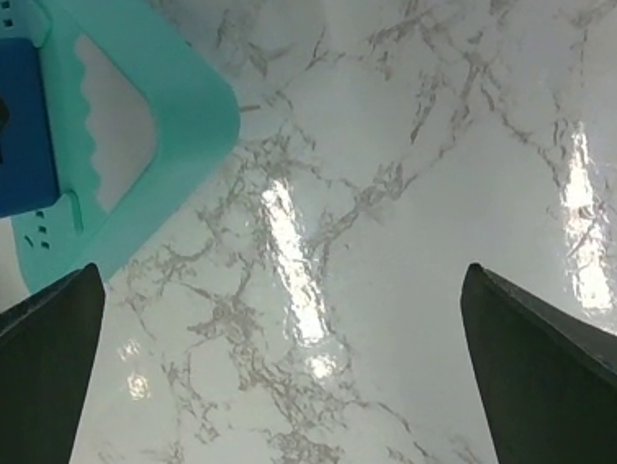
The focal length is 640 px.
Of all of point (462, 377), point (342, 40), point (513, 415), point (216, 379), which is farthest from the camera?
point (216, 379)

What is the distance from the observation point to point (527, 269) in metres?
0.238

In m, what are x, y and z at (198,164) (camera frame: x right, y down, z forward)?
(-0.035, -0.022, 0.203)

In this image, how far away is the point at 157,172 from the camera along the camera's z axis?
7.50 inches

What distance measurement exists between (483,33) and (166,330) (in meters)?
0.183

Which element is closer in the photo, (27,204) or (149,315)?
(27,204)

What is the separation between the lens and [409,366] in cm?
26.2

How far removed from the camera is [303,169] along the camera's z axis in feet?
0.819

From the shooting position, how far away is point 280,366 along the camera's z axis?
0.915ft

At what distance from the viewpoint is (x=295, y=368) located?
0.909 feet

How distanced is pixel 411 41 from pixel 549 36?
0.150 ft

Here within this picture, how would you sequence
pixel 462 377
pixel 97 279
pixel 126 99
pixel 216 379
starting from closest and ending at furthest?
pixel 97 279 → pixel 126 99 → pixel 462 377 → pixel 216 379

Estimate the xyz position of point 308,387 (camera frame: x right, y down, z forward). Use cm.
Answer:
(0.0, 6.6, 27.8)

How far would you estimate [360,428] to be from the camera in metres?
0.277

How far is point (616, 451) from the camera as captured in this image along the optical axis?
0.083 metres

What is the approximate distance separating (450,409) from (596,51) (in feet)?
0.477

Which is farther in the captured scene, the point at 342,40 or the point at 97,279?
the point at 342,40

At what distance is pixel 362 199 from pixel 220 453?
0.142 meters

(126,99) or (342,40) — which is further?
(342,40)

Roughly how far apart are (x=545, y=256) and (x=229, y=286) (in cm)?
12.6

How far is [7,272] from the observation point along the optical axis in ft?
1.005

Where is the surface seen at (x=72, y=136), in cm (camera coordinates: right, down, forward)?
(-7.7, -3.1, 20.6)

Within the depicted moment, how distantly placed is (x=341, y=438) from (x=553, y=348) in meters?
0.196
